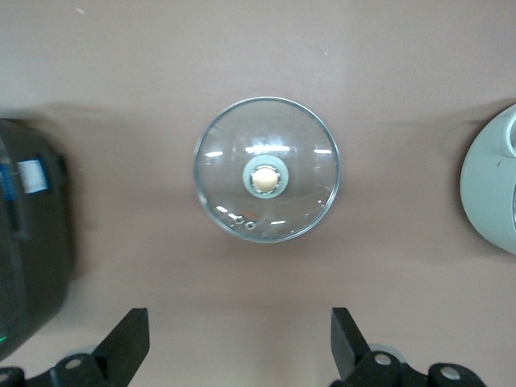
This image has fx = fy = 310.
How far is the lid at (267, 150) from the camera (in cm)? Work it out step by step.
True size ≈ 23.9 cm
Edge pixels: (267, 97), (267, 242)
Apparent size = 242 - 97 = 145 px
Distance = focal length * true size / apparent size = 310 * 23.9 / 145 = 51.1 cm
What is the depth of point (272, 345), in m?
0.59
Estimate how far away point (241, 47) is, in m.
0.47
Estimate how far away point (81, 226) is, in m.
0.55
